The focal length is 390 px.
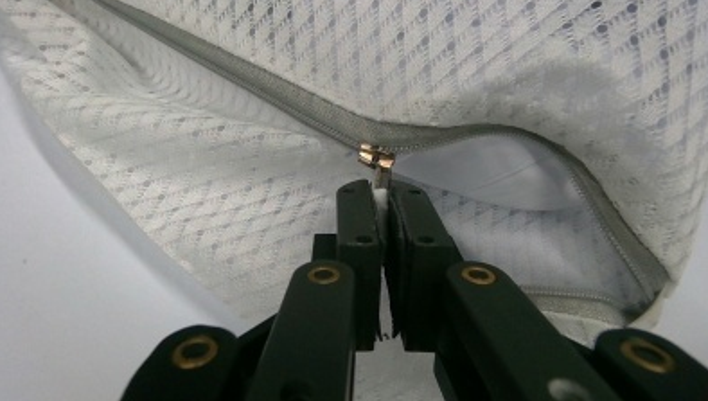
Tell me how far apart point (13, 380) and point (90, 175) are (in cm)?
7.0

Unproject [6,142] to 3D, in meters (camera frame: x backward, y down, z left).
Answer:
(-0.147, -0.022, 0.135)

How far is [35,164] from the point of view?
5.71 inches

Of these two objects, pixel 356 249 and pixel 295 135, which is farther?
pixel 295 135

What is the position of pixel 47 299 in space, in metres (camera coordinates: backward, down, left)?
(-0.130, 0.034, 0.105)

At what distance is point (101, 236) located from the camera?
0.14m

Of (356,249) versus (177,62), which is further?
(177,62)

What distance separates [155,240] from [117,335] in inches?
1.36

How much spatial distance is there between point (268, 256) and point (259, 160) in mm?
33

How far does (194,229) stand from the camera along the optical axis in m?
0.12

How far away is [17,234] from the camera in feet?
0.45

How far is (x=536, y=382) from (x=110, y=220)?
5.60 inches

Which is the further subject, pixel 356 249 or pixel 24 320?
pixel 24 320

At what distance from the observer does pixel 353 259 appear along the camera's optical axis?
77 millimetres

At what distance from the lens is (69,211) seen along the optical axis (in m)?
0.14

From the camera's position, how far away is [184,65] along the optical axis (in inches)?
5.75

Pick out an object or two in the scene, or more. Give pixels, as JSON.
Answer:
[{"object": "brass zip slider", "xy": [376, 153]}, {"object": "grey zipper", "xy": [234, 80]}]

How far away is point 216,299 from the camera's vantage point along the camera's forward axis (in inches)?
4.72
